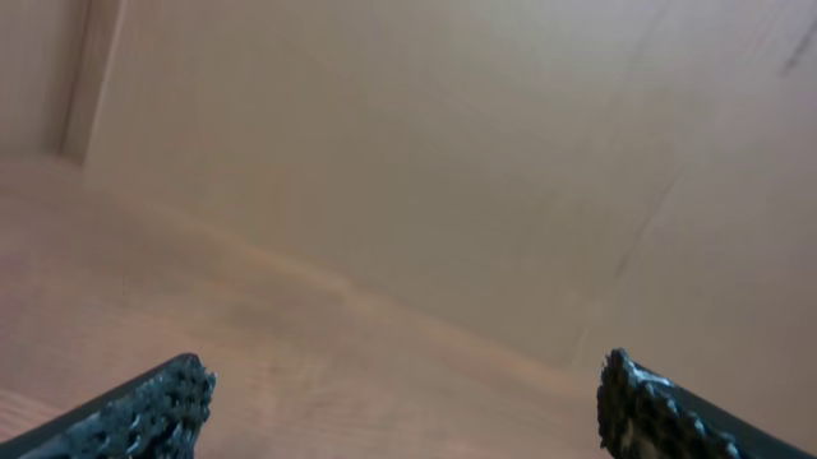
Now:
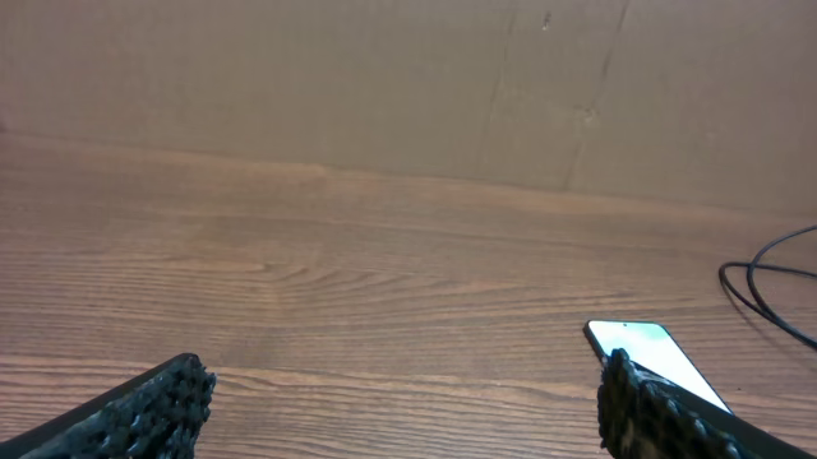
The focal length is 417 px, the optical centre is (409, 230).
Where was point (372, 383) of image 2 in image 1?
out of view
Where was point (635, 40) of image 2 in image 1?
[647, 249]
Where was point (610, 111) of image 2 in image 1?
[617, 304]
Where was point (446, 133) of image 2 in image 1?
[464, 282]
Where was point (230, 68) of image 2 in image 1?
[295, 175]
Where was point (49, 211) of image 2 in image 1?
[97, 256]
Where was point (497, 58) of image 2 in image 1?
[525, 231]
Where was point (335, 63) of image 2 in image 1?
[385, 197]
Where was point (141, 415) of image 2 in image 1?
on the gripper
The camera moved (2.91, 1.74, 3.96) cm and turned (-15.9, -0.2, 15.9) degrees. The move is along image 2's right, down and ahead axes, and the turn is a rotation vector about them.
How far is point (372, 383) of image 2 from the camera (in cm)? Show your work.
Match in image 1: out of view, so can't triangulate
Depth ≈ 29.3 cm
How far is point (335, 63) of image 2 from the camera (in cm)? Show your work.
Match in image 1: (385, 197)
Lens distortion: small
Corrected for the turn = (385, 197) rotated by (15.9, 0.2, -15.9) degrees = (360, 85)
Disparity in x = 360 - 335 = 25 px
Pixels from centre = 360 - 409 = -49 px
Depth = (focal length * move right - pixels from centre * move ahead) / disparity = (417 * 2.91 - (-49) * 3.96) / 25 = (1213.47 - (-194.04)) / 25 = 1407.51 / 25 = 56.3 cm
